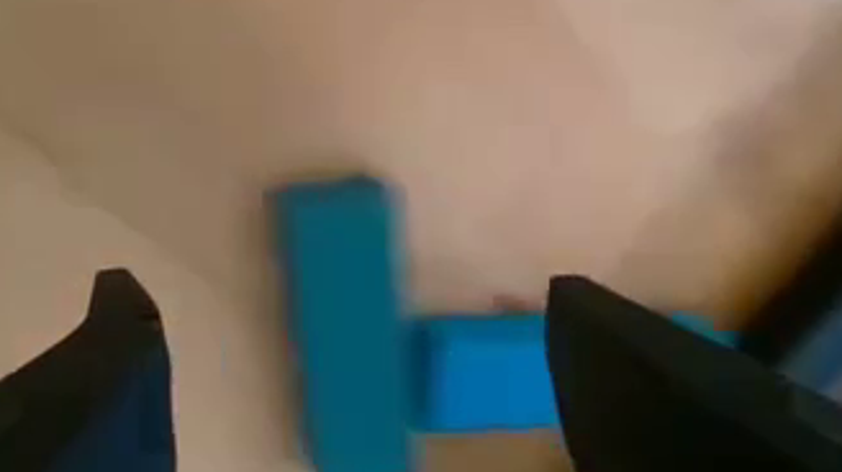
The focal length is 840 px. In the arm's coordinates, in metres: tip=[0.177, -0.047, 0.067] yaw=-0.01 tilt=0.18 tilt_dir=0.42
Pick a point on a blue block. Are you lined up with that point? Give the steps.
Blue block: pixel (335, 216)
Where the gripper would land: (291, 164)
Offset right in the image ≈ 0.007 m
Offset up in the image ≈ -0.009 m
Image right, in the arm's axes = (cos(yaw), sin(yaw)) = (cos(-0.01), sin(-0.01)) = (1.000, -0.010)
Image up, in the arm's axes = (-sin(yaw), cos(yaw)) = (0.010, 1.000)
Move = offset right × image right + offset up × image up = 0.007 × (1.000, -0.010) + (-0.009) × (0.010, 1.000) = (0.007, -0.009) m
Goal = tip + move = (0.177, -0.047) + (0.007, -0.009) = (0.184, -0.056) m
Distance to move = √(0.007² + (-0.009)²) = 0.011 m
Lined up (within 0.02 m)? 0.011 < 0.02, so yes
